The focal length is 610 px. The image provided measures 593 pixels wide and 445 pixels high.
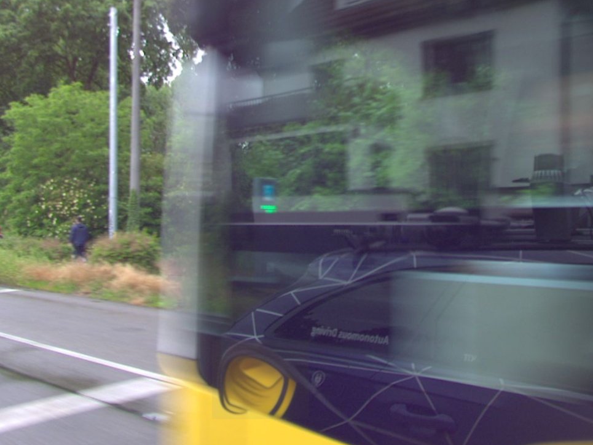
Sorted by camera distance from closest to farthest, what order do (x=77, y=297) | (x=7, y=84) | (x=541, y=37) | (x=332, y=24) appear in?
(x=541, y=37) → (x=332, y=24) → (x=77, y=297) → (x=7, y=84)

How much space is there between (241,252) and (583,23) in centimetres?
1870

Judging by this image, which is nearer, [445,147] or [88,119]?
[445,147]

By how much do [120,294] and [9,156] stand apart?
766 inches

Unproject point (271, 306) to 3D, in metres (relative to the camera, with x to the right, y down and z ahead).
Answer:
(-0.40, 1.32, 9.91)

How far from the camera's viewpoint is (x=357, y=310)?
357 inches

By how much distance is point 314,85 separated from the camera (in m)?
1.54

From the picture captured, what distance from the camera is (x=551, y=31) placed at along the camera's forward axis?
1.26 meters

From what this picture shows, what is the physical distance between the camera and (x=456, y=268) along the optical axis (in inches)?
550

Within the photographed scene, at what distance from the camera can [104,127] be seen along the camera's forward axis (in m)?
27.8

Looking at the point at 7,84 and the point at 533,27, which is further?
the point at 7,84

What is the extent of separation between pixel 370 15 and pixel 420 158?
14030 mm

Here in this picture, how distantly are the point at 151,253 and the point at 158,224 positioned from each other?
13.4 metres

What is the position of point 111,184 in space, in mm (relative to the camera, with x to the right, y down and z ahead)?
(-8339, -1685, 27794)

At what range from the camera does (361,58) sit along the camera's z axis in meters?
1.26

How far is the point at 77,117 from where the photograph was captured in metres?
30.6

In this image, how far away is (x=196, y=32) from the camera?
1673mm

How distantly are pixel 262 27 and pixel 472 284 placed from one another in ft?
38.8

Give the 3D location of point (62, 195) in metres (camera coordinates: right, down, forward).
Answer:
(-10.26, -1.16, 27.13)

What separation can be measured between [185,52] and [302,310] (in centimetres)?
787

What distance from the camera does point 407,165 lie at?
1469 cm

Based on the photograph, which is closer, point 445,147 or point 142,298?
point 142,298

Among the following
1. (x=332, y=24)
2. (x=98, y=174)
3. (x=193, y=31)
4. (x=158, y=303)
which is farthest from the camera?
(x=98, y=174)
